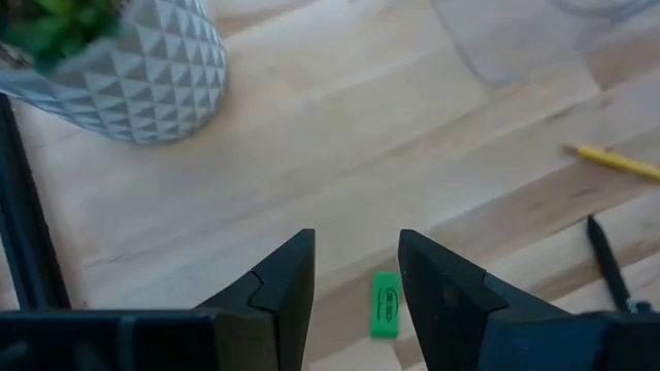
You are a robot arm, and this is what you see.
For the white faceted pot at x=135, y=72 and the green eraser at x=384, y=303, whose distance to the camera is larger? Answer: Looks like the green eraser.
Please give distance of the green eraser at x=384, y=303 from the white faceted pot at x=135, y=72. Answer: Close to 22.1 centimetres.
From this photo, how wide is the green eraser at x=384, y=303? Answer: Just about 1.9 centimetres.
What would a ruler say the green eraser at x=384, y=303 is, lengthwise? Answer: Looks like 4.9 centimetres.
